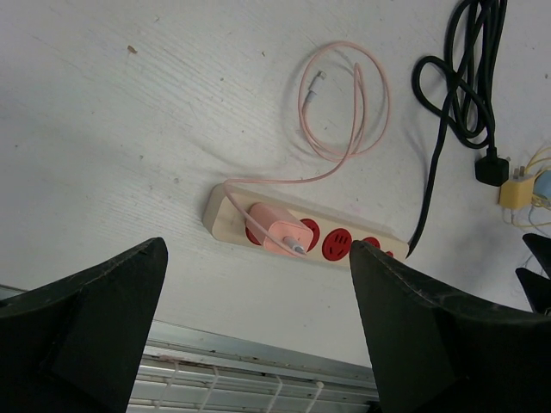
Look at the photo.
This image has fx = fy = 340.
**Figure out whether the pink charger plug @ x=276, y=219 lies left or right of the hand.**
Right

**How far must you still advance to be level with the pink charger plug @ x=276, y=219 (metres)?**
0.080 metres

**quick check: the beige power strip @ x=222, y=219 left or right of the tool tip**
Left

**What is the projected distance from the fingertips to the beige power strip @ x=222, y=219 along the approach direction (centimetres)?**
9.6 centimetres

